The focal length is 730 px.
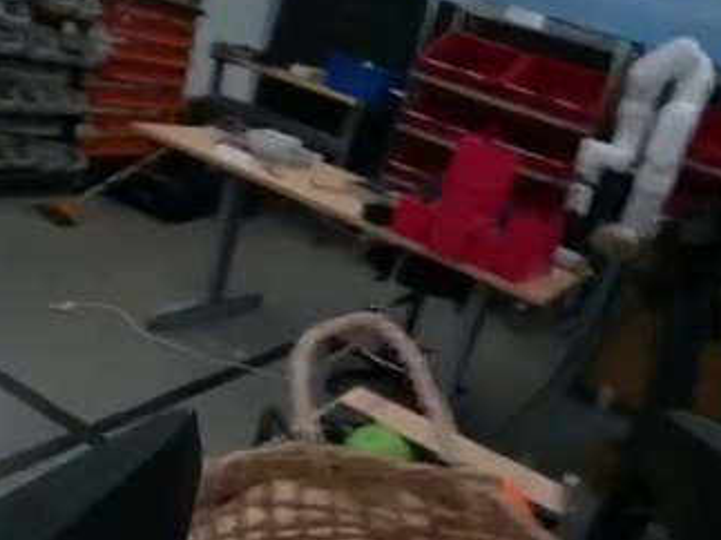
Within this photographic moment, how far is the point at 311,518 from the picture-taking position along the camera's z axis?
1.668 feet

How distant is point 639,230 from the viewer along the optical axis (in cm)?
263.5

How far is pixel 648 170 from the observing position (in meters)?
2.50

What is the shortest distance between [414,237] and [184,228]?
241.3cm

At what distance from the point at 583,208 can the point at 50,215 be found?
292.8cm

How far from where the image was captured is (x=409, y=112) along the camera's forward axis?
5152 millimetres

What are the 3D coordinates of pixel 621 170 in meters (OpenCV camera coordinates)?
(0.936, -0.353, 2.593)

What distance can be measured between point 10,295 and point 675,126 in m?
2.64

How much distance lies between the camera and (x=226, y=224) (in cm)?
334.3

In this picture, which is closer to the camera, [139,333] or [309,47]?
[139,333]

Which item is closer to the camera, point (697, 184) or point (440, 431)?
point (440, 431)

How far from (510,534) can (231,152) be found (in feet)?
9.07

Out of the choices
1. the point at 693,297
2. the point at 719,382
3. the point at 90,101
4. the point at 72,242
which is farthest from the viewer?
the point at 90,101

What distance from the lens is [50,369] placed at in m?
2.58

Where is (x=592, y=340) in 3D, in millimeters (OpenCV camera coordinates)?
(875, 266, 2688)

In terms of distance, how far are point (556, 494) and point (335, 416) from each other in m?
0.31

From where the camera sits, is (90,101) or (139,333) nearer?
(139,333)

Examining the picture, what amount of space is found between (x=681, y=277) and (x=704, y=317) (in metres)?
0.05

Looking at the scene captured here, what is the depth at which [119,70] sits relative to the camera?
4.71 meters

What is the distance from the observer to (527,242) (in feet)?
8.03

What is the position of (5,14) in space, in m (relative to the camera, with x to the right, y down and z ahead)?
(-1.843, -1.324, 3.873)

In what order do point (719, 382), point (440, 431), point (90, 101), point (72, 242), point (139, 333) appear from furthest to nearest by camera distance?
point (90, 101)
point (72, 242)
point (139, 333)
point (719, 382)
point (440, 431)

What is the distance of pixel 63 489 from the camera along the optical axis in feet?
0.25
